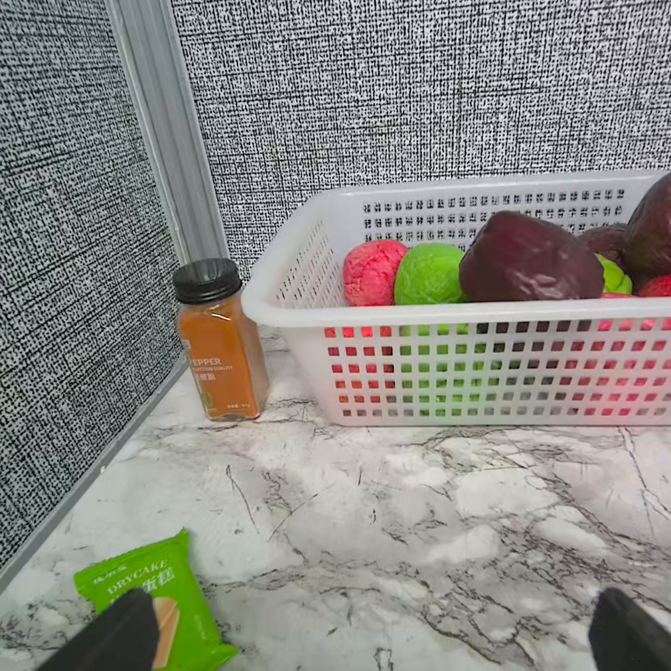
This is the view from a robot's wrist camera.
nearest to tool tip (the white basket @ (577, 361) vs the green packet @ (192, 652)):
the green packet
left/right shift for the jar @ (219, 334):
9.4 cm left
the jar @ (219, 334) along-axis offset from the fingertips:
20.3 cm
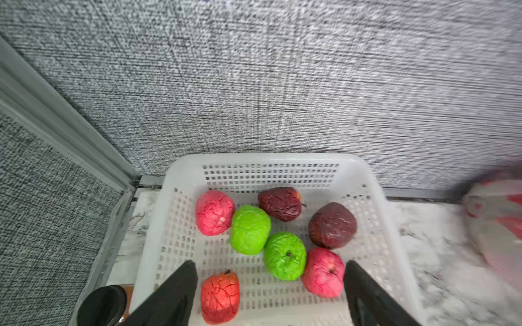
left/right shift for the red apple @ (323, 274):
8.2 cm right
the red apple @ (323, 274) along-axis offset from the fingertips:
10.7 cm
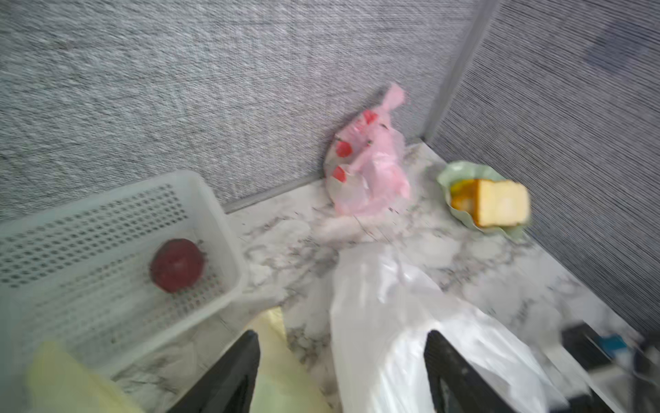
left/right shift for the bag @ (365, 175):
6.0 cm right
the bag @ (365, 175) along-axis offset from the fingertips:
40.3 cm
